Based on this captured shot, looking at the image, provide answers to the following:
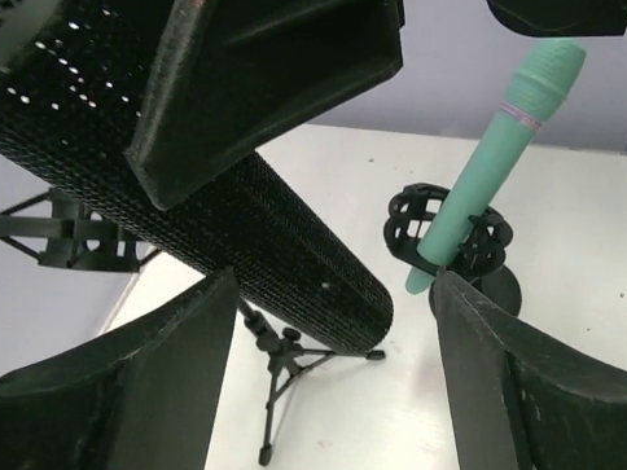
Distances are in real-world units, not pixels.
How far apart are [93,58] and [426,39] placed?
2.202 feet

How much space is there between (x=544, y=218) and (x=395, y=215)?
12.80 inches

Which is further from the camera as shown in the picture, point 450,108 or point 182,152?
point 450,108

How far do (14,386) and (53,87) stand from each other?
0.177ft

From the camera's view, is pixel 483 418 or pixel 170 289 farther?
pixel 170 289

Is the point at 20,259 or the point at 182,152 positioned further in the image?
the point at 20,259

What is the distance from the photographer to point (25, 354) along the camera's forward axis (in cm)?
64.6

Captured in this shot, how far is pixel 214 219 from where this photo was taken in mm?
134

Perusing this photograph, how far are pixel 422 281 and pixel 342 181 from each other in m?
0.369

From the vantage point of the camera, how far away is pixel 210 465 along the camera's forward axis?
22.97 inches

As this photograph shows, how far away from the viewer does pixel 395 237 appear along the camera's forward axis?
0.430m

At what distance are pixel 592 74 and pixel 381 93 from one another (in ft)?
1.019

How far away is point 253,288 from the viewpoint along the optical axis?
0.520 ft

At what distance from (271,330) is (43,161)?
0.416 metres

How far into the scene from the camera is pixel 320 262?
16.8cm

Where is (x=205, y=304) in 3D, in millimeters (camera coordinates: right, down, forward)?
(-25, 17, 123)

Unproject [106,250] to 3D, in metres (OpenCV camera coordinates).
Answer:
(-0.105, 0.008, 0.269)

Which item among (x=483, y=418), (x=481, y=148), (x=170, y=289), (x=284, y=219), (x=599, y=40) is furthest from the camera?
(x=170, y=289)

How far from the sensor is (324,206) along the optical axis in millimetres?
751

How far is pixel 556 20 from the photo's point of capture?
20.2 centimetres

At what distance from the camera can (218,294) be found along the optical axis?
13.4 centimetres

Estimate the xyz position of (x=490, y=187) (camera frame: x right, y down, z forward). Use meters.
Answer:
(0.140, -0.038, 0.390)

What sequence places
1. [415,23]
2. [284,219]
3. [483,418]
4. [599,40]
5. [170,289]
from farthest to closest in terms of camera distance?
1. [170,289]
2. [415,23]
3. [599,40]
4. [284,219]
5. [483,418]
